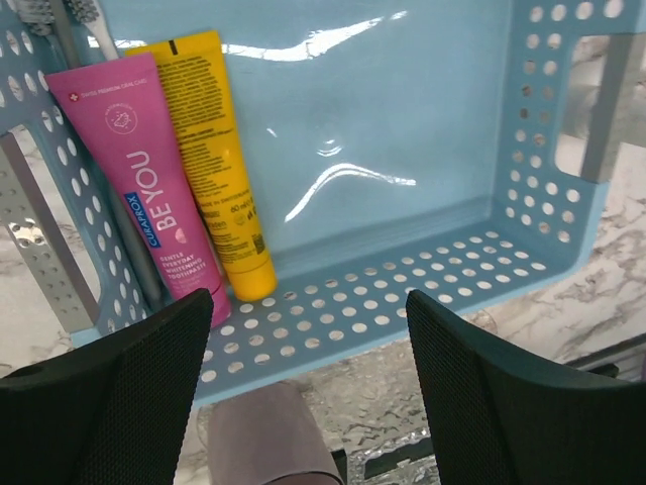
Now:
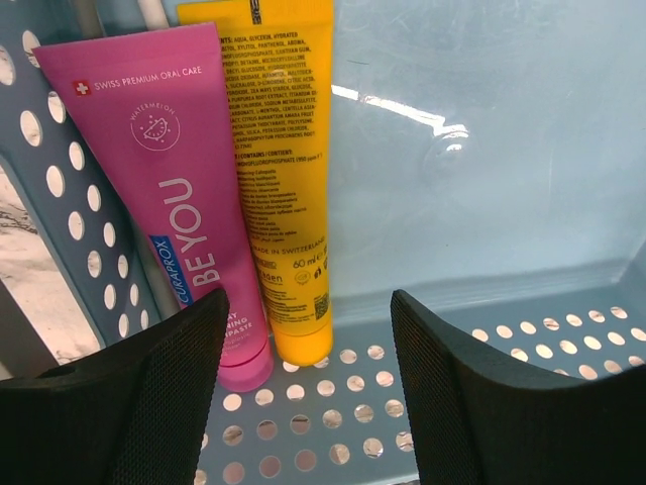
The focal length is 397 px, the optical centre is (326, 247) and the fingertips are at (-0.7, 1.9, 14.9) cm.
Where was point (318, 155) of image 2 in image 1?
[231, 129]
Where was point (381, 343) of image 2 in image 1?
[315, 283]
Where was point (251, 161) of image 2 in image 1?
[188, 140]
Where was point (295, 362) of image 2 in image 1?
[248, 298]
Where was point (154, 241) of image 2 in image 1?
[127, 198]
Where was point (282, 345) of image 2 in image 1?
[234, 283]
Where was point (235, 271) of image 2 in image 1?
[187, 217]
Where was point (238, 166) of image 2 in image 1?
[180, 144]
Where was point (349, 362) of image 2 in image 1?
[292, 298]
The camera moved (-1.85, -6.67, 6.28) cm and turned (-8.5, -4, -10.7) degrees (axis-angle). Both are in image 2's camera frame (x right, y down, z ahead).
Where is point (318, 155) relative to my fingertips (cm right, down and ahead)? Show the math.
In image 1: (231, 129)
Lens distortion: small
Corrected for the turn = (231, 129) rotated by (8.5, 4, 10.7) degrees = (285, 50)
Disparity in y = 50 - 155 = -105 px
Pixels from centre = 50 - 247 = -197 px
Depth = (focal length × move down - pixels from centre × move ahead) / disparity = (397 × (-6.67) - (-197) × 6.28) / (-105) = (-2647.99 - (-1237.16)) / (-105) = -1410.83 / (-105) = 13.4 cm
Right of the camera = (x - centre x) × depth / focal length = (318 - 326) × 13.4 / 397 = -0.3 cm
Down from the camera = (y - centre y) × depth / focal length = (155 - 247) × 13.4 / 397 = -3.1 cm
From the fingertips = (right, down, depth) - fingertips = (-0.3, -3.1, 13.4) - (-0.7, 1.9, 14.9) = (0.4, -5.0, -1.5) cm
Between the fingers? no
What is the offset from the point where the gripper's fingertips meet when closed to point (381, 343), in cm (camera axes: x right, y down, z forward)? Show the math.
In image 1: (315, 283)
Lens distortion: small
Corrected for the turn = (315, 283) rotated by (8.5, 4, 10.7) degrees = (342, 224)
Disparity in y = 224 - 343 = -119 px
Pixels from centre = 224 - 247 = -23 px
Depth = (focal length × move down - pixels from centre × move ahead) / disparity = (397 × (-6.67) - (-23) × 6.28) / (-119) = (-2647.99 - (-144.44)) / (-119) = -2503.55 / (-119) = 21.0 cm
Right of the camera = (x - centre x) × depth / focal length = (381 - 326) × 21.0 / 397 = 2.9 cm
Down from the camera = (y - centre y) × depth / focal length = (343 - 247) × 21.0 / 397 = 5.1 cm
From the fingertips = (right, down, depth) - fingertips = (2.9, 5.1, 21.0) - (-0.7, 1.9, 14.9) = (3.6, 3.2, 6.1) cm
Between the fingers? no
